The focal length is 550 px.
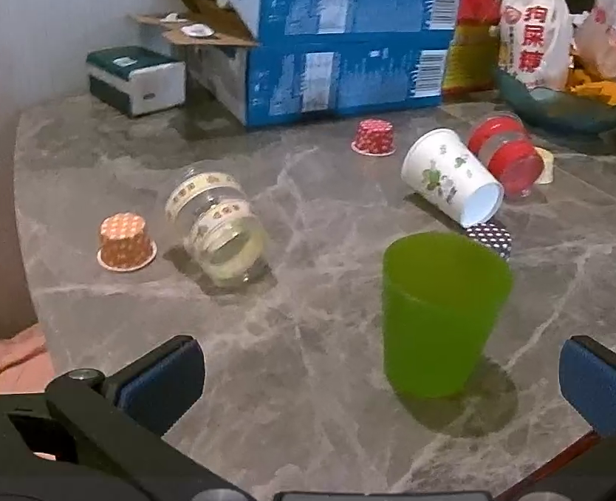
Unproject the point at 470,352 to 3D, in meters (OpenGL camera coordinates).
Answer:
(0.090, -0.059, -0.300)

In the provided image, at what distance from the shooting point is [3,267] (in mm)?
819

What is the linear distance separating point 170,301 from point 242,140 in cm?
29.5

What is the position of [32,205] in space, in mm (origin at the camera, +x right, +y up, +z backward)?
(-270, 39, -489)

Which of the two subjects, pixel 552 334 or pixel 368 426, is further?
pixel 552 334

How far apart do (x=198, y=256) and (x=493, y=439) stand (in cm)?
23.3

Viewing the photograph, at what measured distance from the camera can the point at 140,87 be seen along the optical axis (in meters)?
0.660

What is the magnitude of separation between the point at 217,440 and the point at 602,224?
1.432 feet

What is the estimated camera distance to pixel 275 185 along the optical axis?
1.783ft

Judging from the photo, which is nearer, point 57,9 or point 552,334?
point 552,334

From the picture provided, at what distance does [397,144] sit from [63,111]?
0.451 metres

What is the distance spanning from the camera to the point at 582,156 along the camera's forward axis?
25.85 inches

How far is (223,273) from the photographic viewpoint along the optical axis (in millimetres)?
401

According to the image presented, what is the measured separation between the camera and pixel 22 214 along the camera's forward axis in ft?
1.553

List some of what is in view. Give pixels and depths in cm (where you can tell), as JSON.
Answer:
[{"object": "white paper cup", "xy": [451, 177], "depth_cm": 47.3}, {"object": "red-lidded jar", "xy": [505, 145], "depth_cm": 52.9}, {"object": "glass jar", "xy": [218, 224]}, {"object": "grey marble table", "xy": [306, 355], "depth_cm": 35.3}, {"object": "green plastic cup", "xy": [442, 312], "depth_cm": 27.4}]

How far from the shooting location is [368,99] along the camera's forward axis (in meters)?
0.717

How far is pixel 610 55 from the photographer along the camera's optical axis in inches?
25.83
